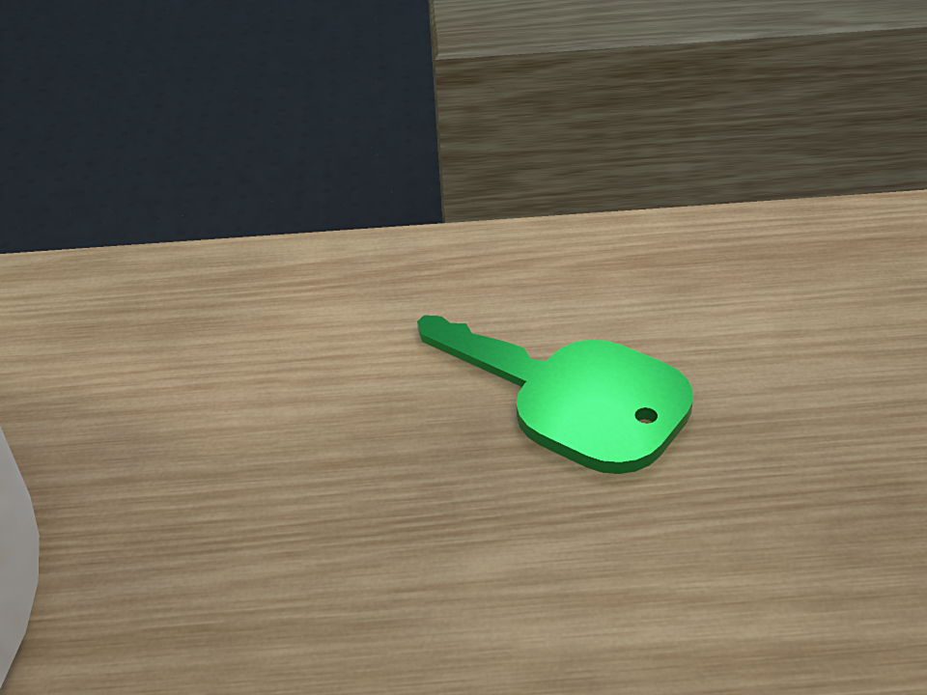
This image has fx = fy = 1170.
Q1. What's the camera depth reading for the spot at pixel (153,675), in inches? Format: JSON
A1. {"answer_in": 6.8}

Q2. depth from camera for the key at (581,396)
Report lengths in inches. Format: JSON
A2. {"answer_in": 8.2}

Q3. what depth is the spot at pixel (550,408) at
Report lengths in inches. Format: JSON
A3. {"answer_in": 8.1}

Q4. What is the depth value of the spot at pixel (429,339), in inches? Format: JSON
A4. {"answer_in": 8.8}

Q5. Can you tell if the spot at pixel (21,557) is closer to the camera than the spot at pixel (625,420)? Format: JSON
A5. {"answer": true}

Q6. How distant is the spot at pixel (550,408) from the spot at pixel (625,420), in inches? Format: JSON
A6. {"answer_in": 0.5}

